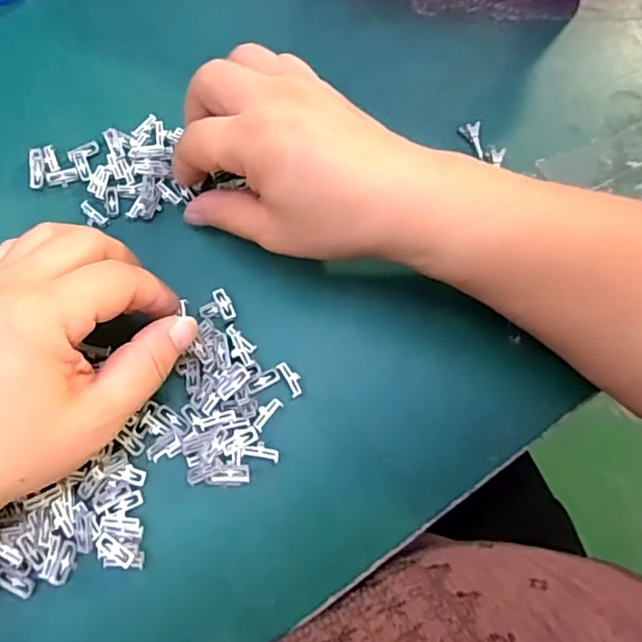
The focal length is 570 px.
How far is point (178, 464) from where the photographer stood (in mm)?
251

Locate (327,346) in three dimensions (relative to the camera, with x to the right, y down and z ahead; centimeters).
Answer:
(-0.1, 1.0, 27.8)

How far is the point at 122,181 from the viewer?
10.88 inches

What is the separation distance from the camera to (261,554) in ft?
0.822

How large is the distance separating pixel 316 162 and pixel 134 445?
0.146m

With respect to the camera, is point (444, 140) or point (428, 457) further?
point (444, 140)

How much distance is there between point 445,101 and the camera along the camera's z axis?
0.327 m

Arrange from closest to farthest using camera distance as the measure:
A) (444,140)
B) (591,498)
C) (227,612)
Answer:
1. (227,612)
2. (444,140)
3. (591,498)

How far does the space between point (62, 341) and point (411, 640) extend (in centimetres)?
16.3

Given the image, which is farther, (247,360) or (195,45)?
(195,45)

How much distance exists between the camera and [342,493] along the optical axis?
0.265 m

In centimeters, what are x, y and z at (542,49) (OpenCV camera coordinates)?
(12.5, -16.3, 34.8)

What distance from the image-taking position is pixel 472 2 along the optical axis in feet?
1.137

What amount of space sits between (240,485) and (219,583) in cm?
3.9

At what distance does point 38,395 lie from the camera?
18.5 centimetres

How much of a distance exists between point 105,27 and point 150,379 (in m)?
0.222

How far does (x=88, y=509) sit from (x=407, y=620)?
0.131m

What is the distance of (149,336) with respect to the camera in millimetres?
219

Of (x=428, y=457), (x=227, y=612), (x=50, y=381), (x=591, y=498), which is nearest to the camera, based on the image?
(x=50, y=381)

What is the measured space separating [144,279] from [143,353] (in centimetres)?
3.0

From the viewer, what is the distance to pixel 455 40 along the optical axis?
336 mm

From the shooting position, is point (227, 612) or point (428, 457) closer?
point (227, 612)

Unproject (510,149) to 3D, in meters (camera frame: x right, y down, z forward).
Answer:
(0.098, -0.097, 0.327)
